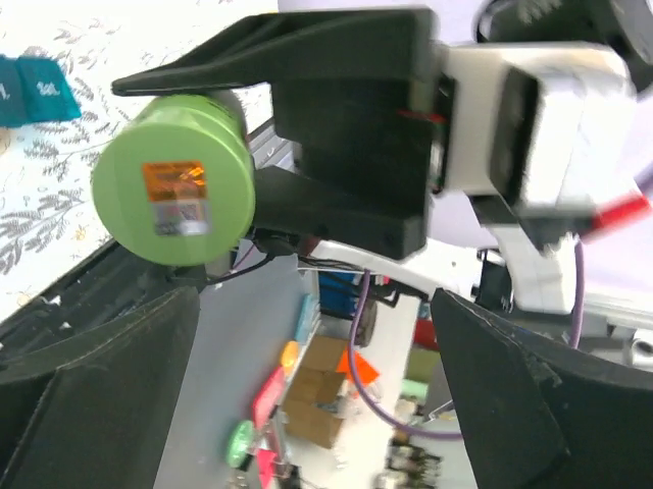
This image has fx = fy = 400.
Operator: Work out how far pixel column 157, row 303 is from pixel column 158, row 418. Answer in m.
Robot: 0.033 m
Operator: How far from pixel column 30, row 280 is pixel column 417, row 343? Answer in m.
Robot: 2.896 m
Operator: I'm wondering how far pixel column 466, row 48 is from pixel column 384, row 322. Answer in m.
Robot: 2.907 m
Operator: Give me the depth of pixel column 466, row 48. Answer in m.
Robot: 0.146 m
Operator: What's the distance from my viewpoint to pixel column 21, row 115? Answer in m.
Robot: 0.237 m
